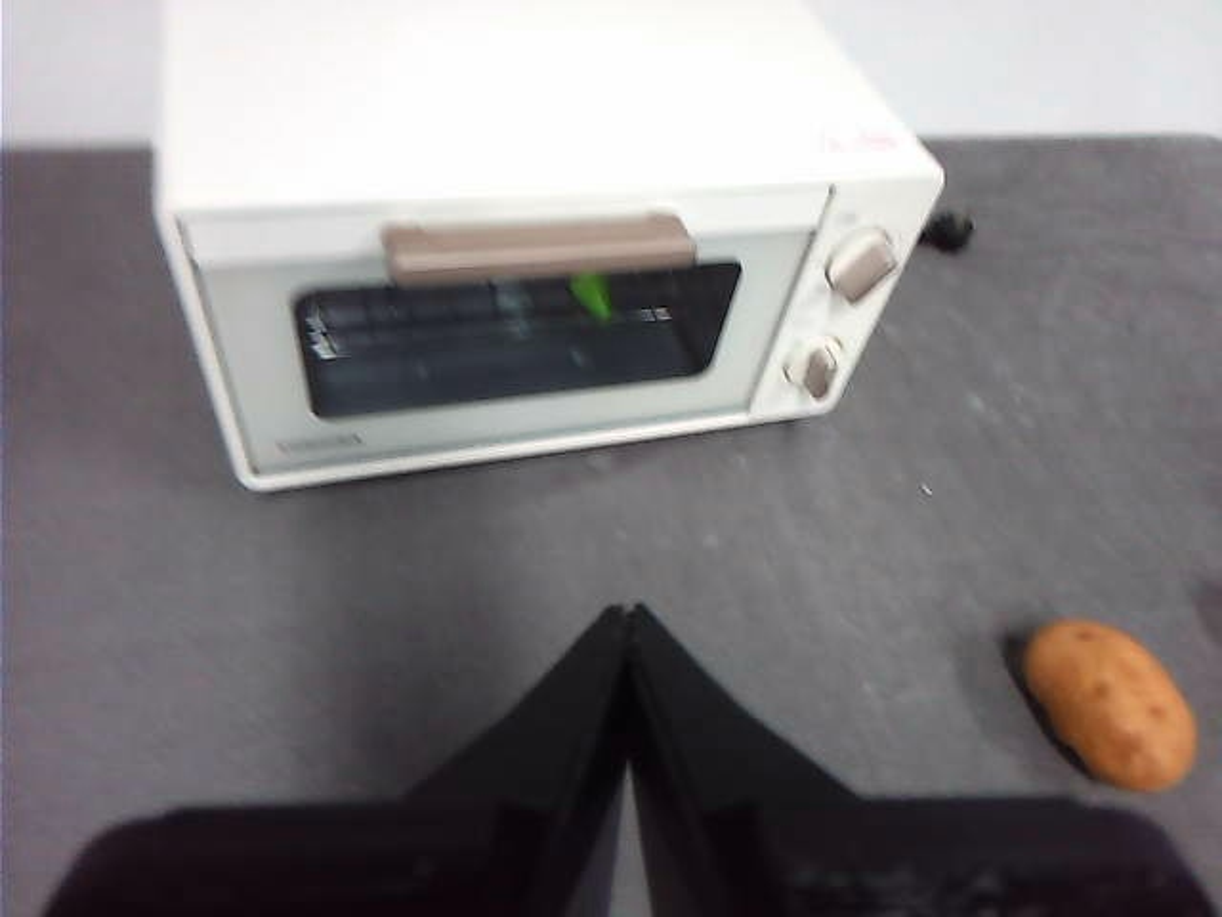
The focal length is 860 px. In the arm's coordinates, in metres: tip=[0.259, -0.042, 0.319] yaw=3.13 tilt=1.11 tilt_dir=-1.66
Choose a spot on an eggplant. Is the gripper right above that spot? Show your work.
Eggplant: at (594, 295)
Spot straight below the gripper: below the image
Gap right in the image: about 0.007 m
Gap up in the image: about 0.307 m
Image right, in the arm's axes = (cos(yaw), sin(yaw)) = (cos(3.13), sin(3.13)) = (-1.000, 0.012)
Image up, in the arm's axes = (-sin(yaw), cos(yaw)) = (-0.012, -1.000)
Move = gap right * image right + gap up * image up = 0.007 * (-1.000, 0.012) + 0.307 * (-0.012, -1.000) = (-0.011, -0.307) m
Goal = tip + move = (0.259, -0.042) + (-0.011, -0.307) = (0.248, -0.349) m
Distance to move = sqrt((-0.011)^2 + (-0.307)^2) = 0.307 m
Lined up (within 0.02 m)? 0.307 >= 0.02, so no
